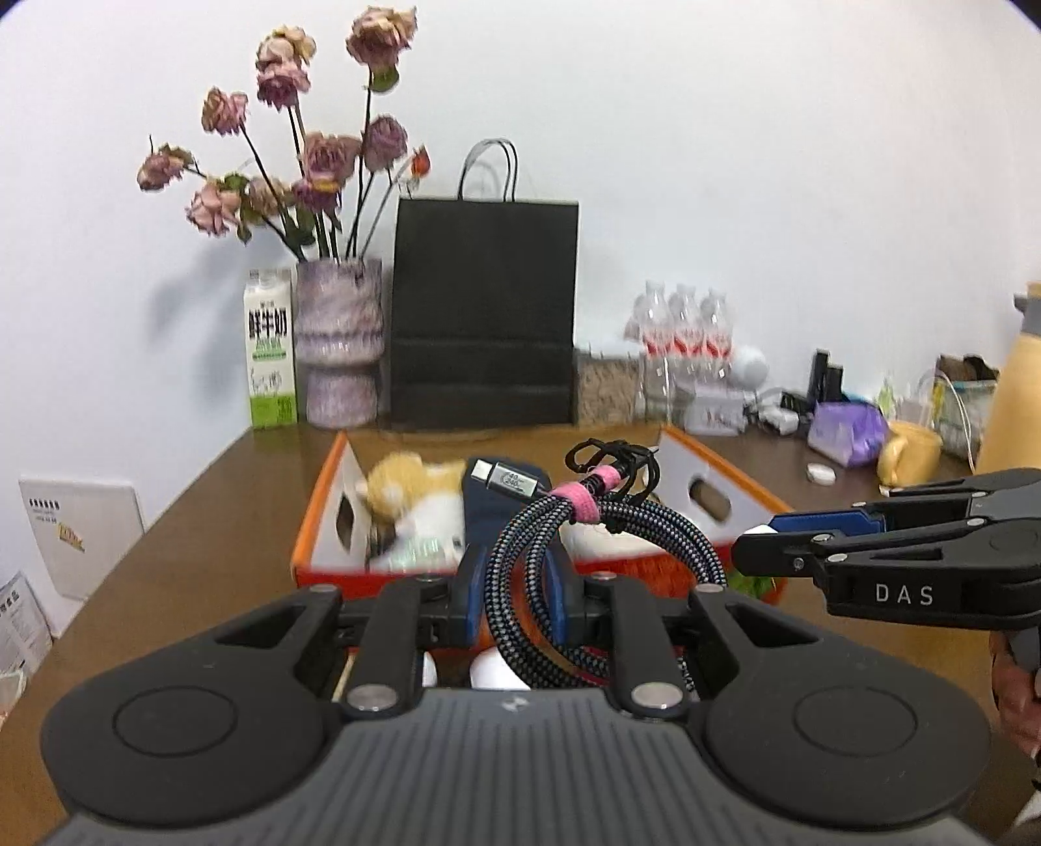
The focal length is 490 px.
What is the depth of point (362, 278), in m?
0.616
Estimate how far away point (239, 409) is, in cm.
75.2
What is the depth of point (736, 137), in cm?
70.4
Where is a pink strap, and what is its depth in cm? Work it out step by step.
Position in the image: (587, 512)
Endpoints: (562, 484), (598, 522)
Size in pixels = sqrt((598 - 562)^2 + (522 - 484)^2) = 52 px
Real size: about 2.0 cm
Depth = focal length * real size / size in pixels = 490 * 2.0 / 52 = 18.8 cm
